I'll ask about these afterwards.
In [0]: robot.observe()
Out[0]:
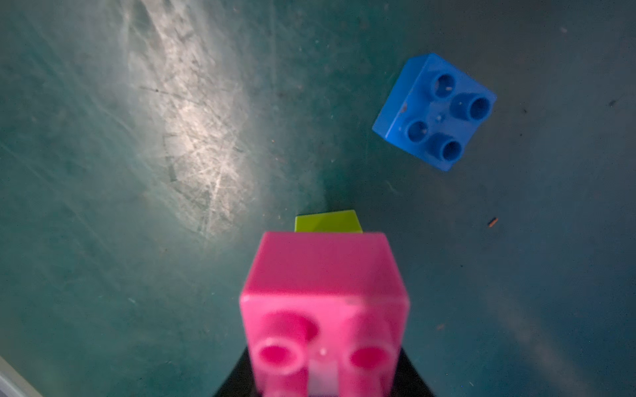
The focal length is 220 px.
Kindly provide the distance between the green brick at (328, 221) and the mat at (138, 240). 0.10 meters.
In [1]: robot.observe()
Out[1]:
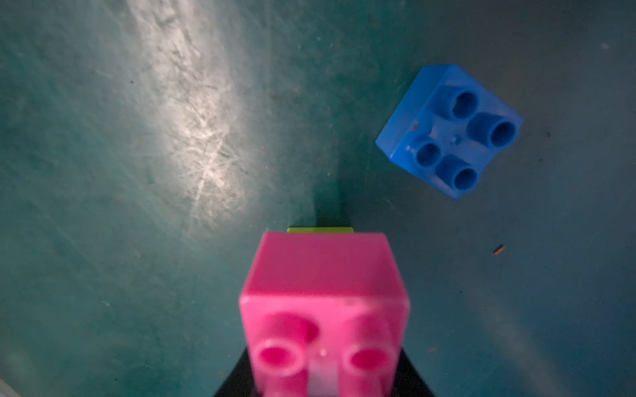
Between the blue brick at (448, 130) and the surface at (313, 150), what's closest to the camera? The blue brick at (448, 130).
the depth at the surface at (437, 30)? 0.08 meters.
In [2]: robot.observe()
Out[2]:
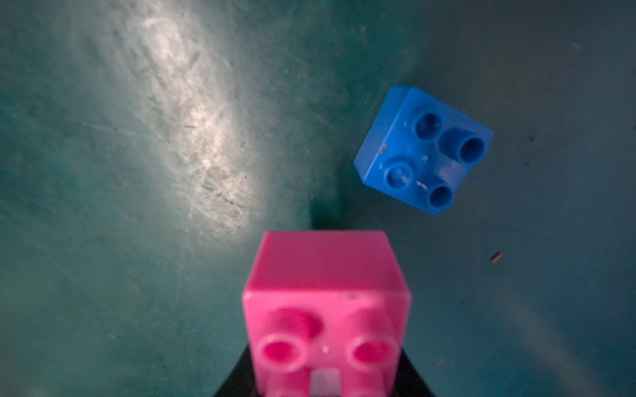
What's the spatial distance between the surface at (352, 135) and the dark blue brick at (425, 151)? 0.03 meters.
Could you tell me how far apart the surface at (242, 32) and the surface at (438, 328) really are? 0.17 meters.
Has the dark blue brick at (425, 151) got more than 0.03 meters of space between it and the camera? Yes.
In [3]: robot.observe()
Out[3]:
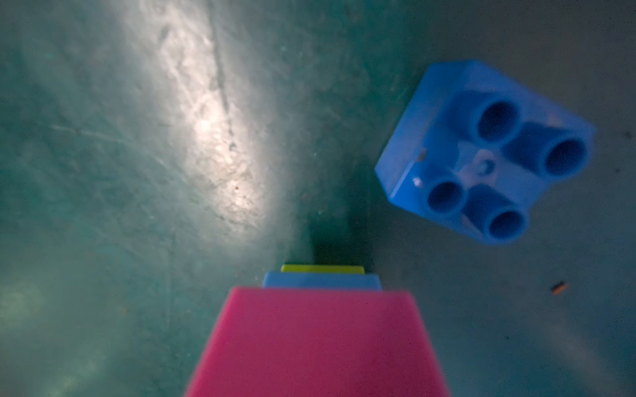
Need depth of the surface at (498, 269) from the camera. 0.09 meters.
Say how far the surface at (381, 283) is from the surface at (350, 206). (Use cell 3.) 0.04 meters.
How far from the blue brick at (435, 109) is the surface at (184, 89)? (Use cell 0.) 0.10 meters.
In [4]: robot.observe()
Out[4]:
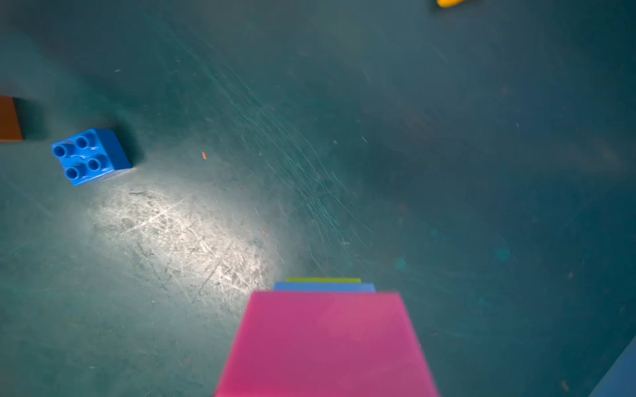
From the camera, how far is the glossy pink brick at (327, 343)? 0.05 meters.
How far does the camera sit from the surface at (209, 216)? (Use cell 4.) 0.20 meters.
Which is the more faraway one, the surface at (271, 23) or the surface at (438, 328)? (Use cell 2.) The surface at (438, 328).
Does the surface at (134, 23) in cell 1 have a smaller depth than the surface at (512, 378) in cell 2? Yes.
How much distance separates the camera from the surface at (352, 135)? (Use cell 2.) 0.09 meters.
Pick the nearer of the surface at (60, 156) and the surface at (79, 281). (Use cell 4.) The surface at (60, 156).
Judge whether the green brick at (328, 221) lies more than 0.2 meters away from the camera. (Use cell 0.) No.
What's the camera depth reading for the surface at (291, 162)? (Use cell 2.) 0.09 meters.
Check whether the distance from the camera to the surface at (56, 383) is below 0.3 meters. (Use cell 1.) Yes.
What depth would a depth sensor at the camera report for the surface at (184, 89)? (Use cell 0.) 0.09 meters.
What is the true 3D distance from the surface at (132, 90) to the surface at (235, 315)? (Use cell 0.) 0.12 meters.
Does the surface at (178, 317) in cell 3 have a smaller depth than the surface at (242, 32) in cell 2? No.
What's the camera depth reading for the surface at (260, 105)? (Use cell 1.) 0.08 meters.
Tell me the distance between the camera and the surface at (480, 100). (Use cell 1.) 0.07 meters.
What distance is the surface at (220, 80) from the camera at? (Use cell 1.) 0.08 meters.
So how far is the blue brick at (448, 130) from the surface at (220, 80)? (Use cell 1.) 0.08 meters.
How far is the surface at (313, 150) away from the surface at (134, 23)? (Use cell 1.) 0.07 meters.
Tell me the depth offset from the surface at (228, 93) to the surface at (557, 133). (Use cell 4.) 0.05 meters.
